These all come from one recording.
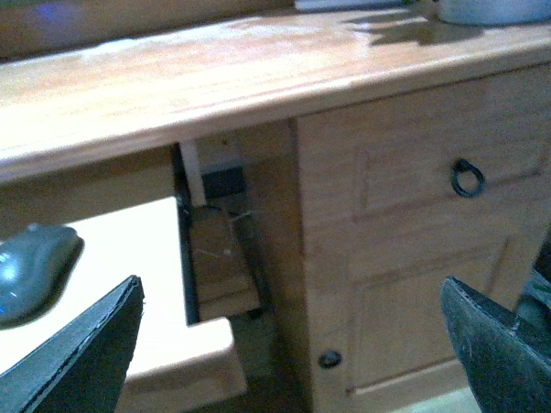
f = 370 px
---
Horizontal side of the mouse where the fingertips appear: right
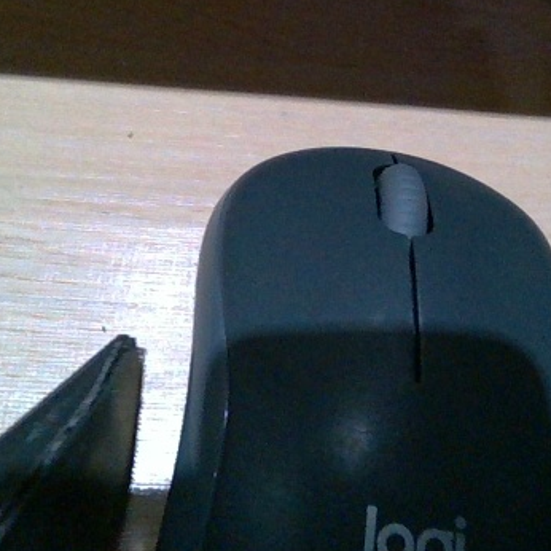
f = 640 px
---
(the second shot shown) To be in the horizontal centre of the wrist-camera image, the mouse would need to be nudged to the left.
